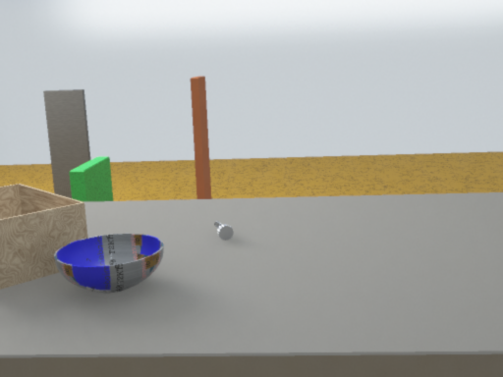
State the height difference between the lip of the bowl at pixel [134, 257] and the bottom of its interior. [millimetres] 43 millimetres
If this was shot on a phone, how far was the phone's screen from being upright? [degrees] 12 degrees
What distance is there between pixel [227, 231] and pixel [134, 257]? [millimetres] 173 millimetres
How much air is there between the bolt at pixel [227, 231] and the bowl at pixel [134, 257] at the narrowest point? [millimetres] 148 millimetres
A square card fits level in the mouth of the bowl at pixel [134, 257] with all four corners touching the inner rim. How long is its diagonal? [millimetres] 128 millimetres
